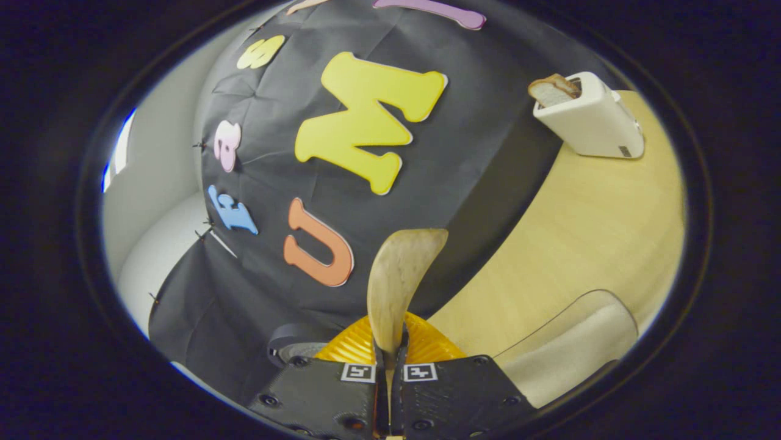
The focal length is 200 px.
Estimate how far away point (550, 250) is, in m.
0.323
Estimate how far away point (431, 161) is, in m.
0.416
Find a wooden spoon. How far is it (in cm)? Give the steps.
Pixel: (399, 275)
Edge pixels: (370, 270), (415, 290)
Span in pixels = √((415 - 370)² + (290 - 270)²) = 49 px
Actual span ≈ 2.4 cm
Depth = focal length × actual span / span in pixels = 200 × 2.4 / 49 = 9.8 cm
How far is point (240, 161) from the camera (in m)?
0.525
